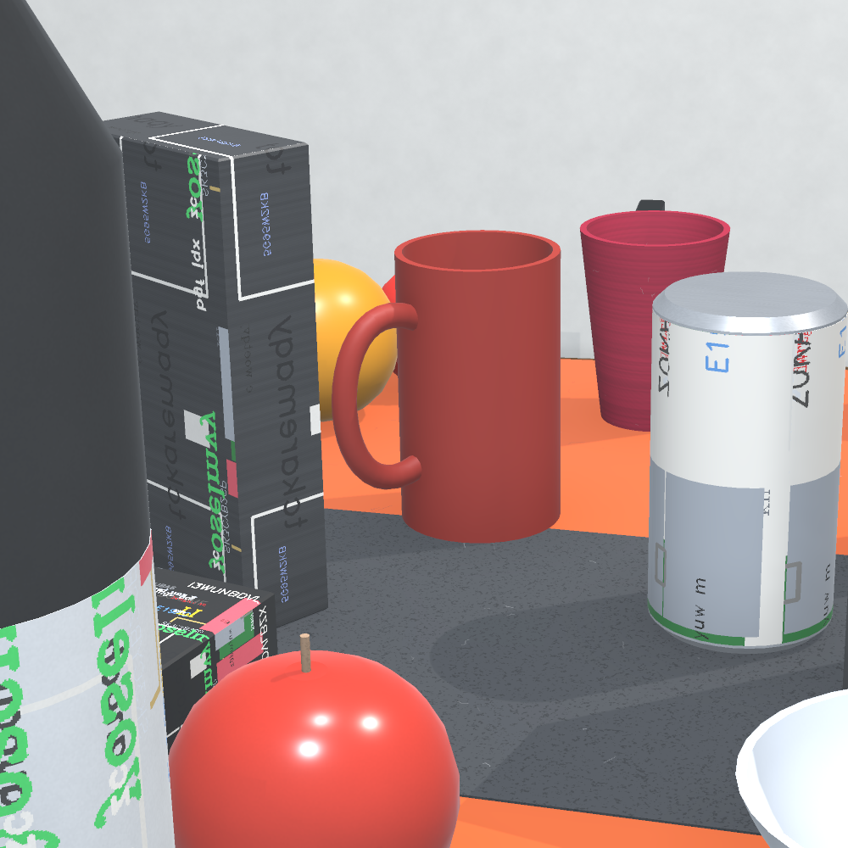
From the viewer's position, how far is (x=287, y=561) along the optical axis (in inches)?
27.77

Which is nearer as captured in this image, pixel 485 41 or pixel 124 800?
pixel 124 800

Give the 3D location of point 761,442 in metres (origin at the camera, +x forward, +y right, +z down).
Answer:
(0.652, 0.112, 0.006)

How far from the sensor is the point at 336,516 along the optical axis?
810 mm

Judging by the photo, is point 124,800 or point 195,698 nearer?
point 124,800

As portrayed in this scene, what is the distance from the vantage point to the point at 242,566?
27.23 inches

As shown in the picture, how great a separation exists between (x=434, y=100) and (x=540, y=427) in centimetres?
328.2

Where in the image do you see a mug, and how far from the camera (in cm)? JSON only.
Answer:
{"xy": [467, 386], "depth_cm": 75.9}

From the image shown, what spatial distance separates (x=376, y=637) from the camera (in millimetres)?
702

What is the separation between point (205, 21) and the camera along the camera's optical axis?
402.1 centimetres

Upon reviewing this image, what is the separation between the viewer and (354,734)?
1.633 ft

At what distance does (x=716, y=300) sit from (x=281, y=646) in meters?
0.20

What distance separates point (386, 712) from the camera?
507 millimetres

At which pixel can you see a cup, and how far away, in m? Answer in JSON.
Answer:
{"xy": [633, 293], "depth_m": 0.874}

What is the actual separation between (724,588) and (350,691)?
20.4 centimetres

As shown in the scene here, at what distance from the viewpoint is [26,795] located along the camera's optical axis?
36.7 cm

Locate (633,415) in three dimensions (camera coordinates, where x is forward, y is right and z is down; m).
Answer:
(0.900, 0.097, -0.004)

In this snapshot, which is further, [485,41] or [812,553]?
[485,41]

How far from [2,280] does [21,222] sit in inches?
0.41
